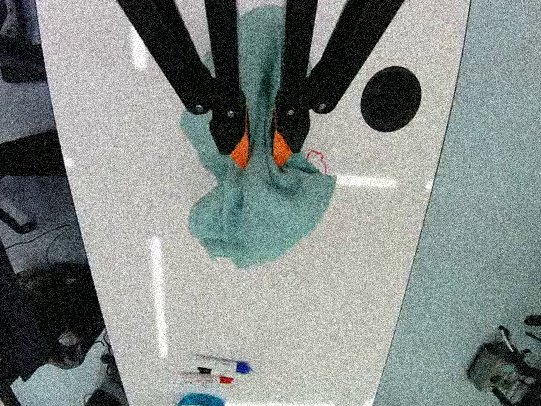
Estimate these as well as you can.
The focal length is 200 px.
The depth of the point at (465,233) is 118.5 cm.
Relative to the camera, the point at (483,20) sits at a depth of 87.6 cm.
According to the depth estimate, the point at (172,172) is 32.6 cm from the camera.
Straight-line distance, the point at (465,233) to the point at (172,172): 162.8 cm.
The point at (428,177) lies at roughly 33.3 cm from the camera.
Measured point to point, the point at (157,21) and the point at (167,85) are 24.7 cm apart.
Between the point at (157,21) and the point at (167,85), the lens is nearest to the point at (157,21).
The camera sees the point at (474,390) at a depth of 160.3 cm.
